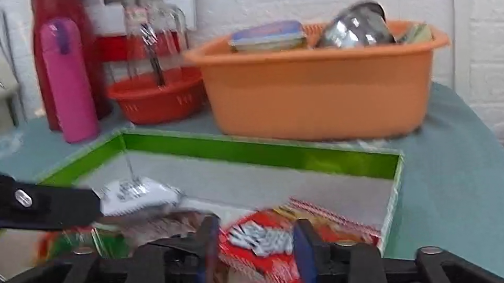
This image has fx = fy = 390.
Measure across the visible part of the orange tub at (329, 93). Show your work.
Real size ≈ 26.8 cm
Edge pixels: (206, 91), (430, 81)
Size in the image = √((430 - 206)² + (91 - 81)²) = 224 px
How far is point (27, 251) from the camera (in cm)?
27.1
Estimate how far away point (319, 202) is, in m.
0.31
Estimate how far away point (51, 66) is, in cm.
53.4
